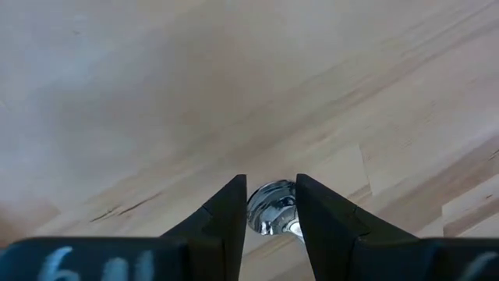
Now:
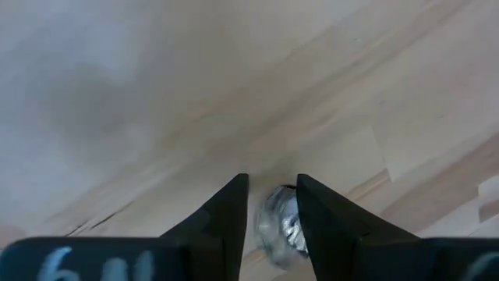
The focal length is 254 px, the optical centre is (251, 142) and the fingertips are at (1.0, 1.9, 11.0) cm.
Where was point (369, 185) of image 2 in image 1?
[355, 197]
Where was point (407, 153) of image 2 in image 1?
[385, 172]
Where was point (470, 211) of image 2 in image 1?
[436, 230]
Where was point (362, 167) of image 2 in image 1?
[350, 181]
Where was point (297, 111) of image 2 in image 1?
[298, 131]
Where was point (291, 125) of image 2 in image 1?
[292, 142]
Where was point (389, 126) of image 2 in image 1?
[372, 148]
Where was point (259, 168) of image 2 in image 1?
[262, 175]
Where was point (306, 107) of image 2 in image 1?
[306, 128]
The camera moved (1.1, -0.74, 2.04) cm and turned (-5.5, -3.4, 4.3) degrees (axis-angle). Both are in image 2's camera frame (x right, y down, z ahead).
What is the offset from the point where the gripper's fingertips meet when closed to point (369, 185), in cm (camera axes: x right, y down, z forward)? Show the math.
Match in image 1: (355, 197)
Lens distortion: small
With the camera's turn undone = (355, 197) rotated by (5.5, 3.4, -4.3) degrees = (374, 165)
Parallax in y = 165 - 185 = -20 px
Pixels from centre = 165 - 142 = 23 px
Depth = (focal length * move down - pixels from centre * move ahead) / parallax = (254 * (-0.74) - 23 * 2.04) / (-20) = (-187.96 - 46.92) / (-20) = -234.88 / (-20) = 11.7 cm
Right of the camera = (x - centre x) * depth / focal length = (369 - 251) * 11.7 / 254 = 5.4 cm
Down from the camera = (y - centre y) * depth / focal length = (185 - 142) * 11.7 / 254 = 2.0 cm
From the fingertips = (right, down, depth) - fingertips = (5.4, 2.0, 11.7) - (1.0, 1.9, 11.0) = (4.4, 0.1, 0.7) cm
Between the fingers? maybe
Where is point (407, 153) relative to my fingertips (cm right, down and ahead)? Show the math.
Match in image 1: (385, 172)
Lens distortion: small
With the camera's turn undone = (385, 172) rotated by (5.5, 3.4, -4.3) degrees = (405, 137)
Parallax in y = 137 - 153 = -16 px
Pixels from centre = 137 - 142 = -5 px
Depth = (focal length * move down - pixels from centre * move ahead) / parallax = (254 * (-0.74) - (-5) * 2.04) / (-16) = (-187.96 - (-10.2)) / (-16) = -177.76 / (-16) = 11.1 cm
Right of the camera = (x - centre x) * depth / focal length = (407 - 251) * 11.1 / 254 = 6.8 cm
Down from the camera = (y - centre y) * depth / focal length = (153 - 142) * 11.1 / 254 = 0.5 cm
From the fingertips = (right, down, depth) - fingertips = (6.8, 0.5, 11.1) - (1.0, 1.9, 11.0) = (5.8, -1.4, 0.1) cm
Between the fingers? no
